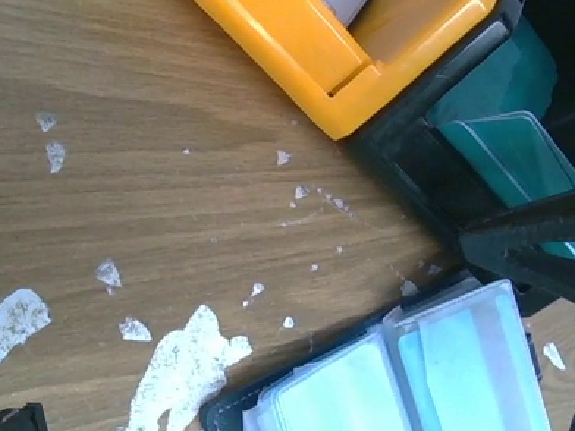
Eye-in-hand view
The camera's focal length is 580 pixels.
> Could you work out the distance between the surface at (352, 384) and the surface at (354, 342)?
0.016 meters
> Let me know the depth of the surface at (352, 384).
0.208 meters
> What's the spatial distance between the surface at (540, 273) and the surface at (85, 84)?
0.161 meters
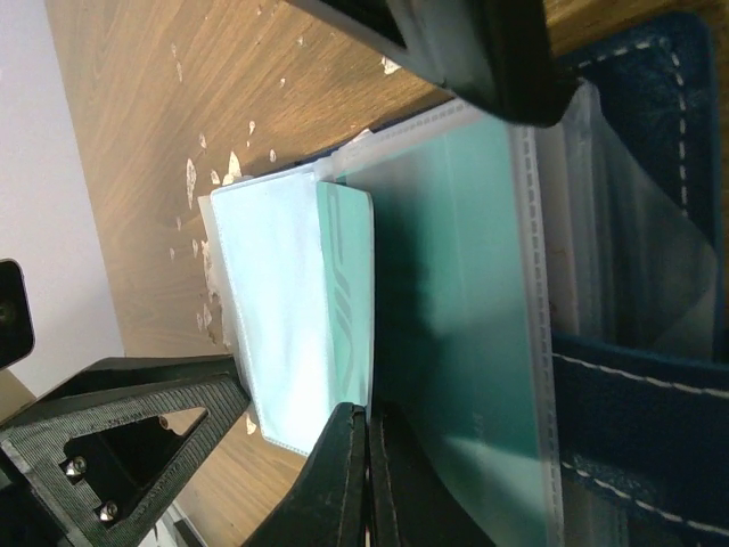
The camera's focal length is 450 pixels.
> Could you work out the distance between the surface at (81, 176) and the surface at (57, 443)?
0.545 meters
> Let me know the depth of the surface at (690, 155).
0.057 meters
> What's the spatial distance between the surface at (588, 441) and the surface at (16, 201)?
0.682 meters
